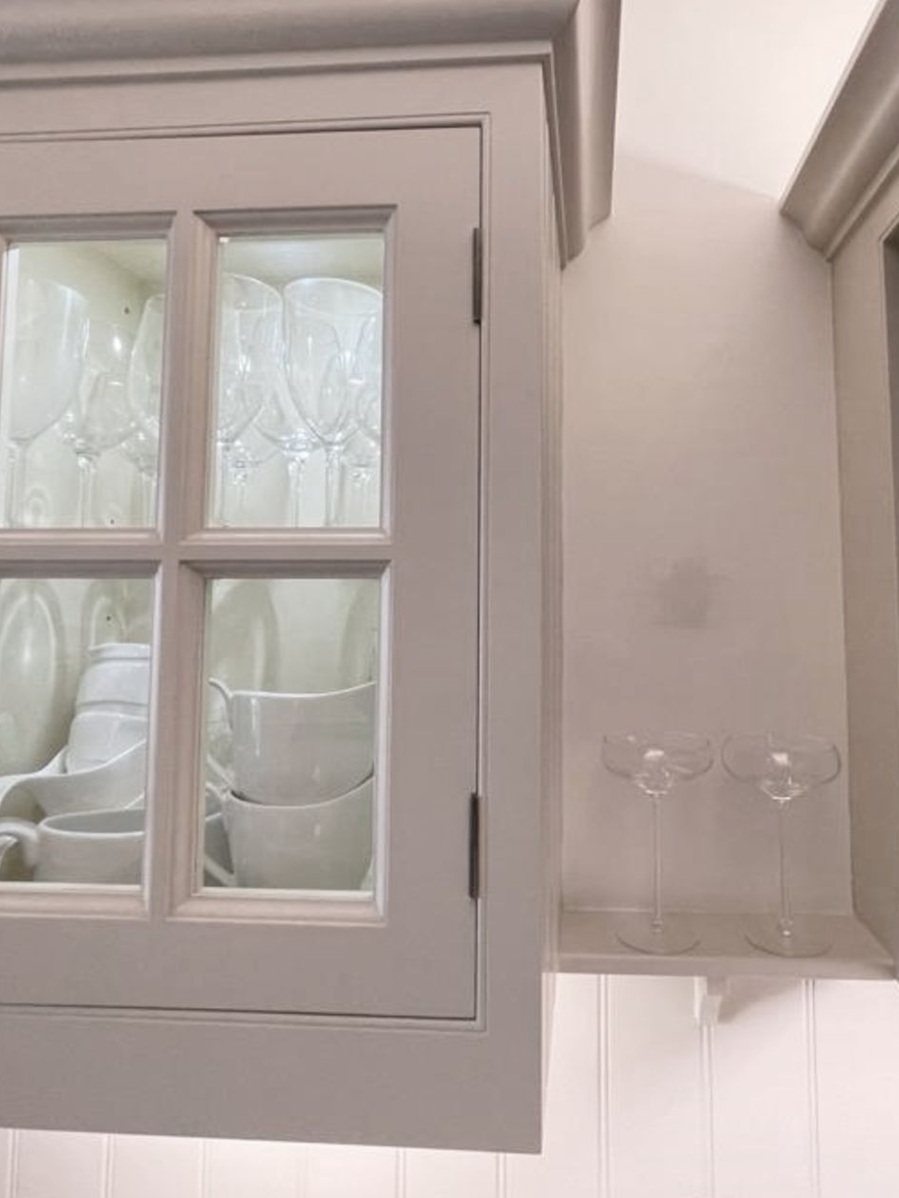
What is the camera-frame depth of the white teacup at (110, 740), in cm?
66.2
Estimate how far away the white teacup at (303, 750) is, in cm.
64.9
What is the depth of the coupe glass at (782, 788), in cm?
88.8
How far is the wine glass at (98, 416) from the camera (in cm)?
69.2
